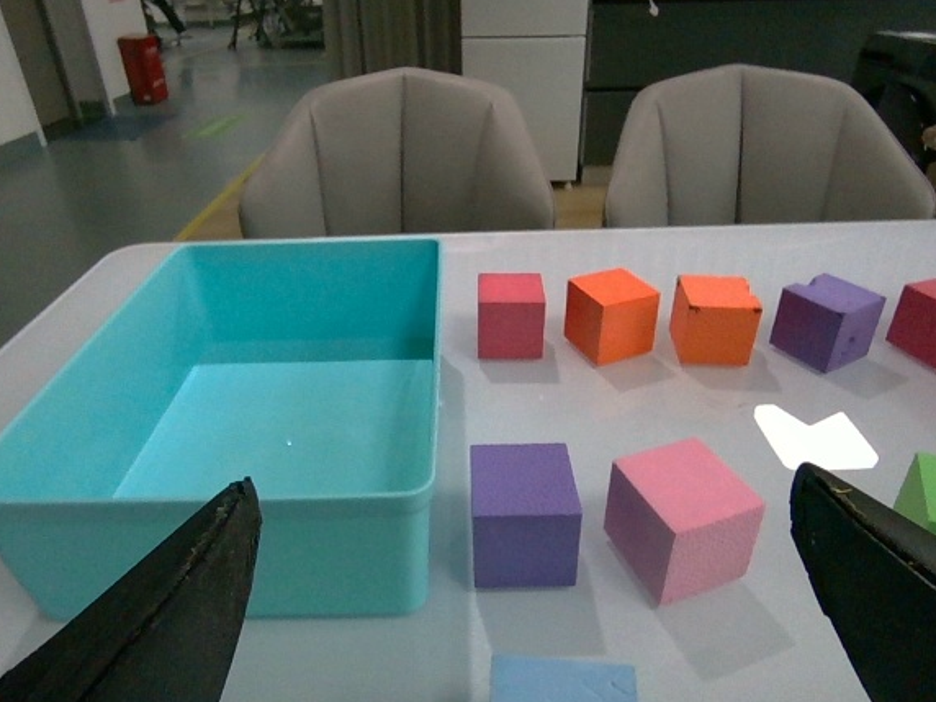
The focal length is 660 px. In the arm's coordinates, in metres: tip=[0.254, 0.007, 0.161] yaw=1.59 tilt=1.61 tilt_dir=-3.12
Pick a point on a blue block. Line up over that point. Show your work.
Blue block: at (563, 686)
Going straight down, the gripper lands: below the image
Offset right in the image: about 0.043 m
Offset up in the image: about 0.089 m
Image right, in the arm's axes = (cos(yaw), sin(yaw)) = (cos(1.59), sin(1.59)) = (-0.019, 1.000)
Image up, in the arm's axes = (-sin(yaw), cos(yaw)) = (-1.000, -0.019)
Move = offset right * image right + offset up * image up = 0.043 * (-0.019, 1.000) + 0.089 * (-1.000, -0.019) = (-0.090, 0.041) m
New position = tip + move = (0.254, 0.007) + (-0.090, 0.041) = (0.164, 0.048) m
Length of the move = sqrt((-0.090)^2 + 0.041^2) = 0.099 m
Already lined up (within 0.02 m)? 0.099 >= 0.02, so no
